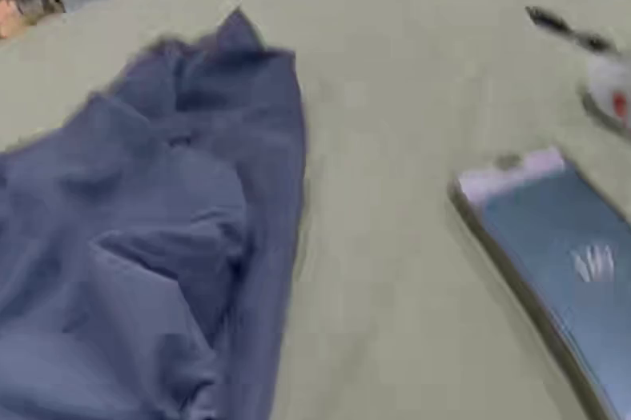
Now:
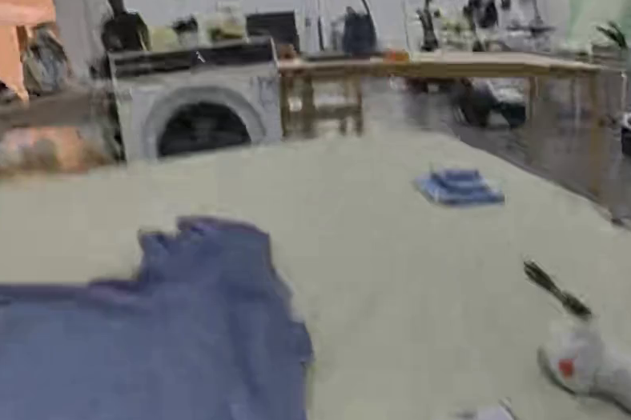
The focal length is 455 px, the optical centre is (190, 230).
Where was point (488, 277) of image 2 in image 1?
[489, 31]
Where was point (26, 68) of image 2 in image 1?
out of view
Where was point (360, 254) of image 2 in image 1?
[328, 21]
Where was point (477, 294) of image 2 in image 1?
[479, 41]
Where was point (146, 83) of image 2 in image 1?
out of view
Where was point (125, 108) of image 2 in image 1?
out of view
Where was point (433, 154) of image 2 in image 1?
out of view
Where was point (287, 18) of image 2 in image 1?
out of view
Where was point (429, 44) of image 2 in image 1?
out of view
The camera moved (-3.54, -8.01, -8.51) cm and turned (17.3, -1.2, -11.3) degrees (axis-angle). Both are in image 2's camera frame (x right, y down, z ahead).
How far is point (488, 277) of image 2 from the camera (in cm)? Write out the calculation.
Same point in image 1: (489, 31)
Lens distortion: too large to triangulate
Estimated depth: about 45.8 cm
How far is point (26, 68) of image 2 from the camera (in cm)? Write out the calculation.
Same point in image 1: out of view, so can't triangulate
Estimated depth: about 182.4 cm
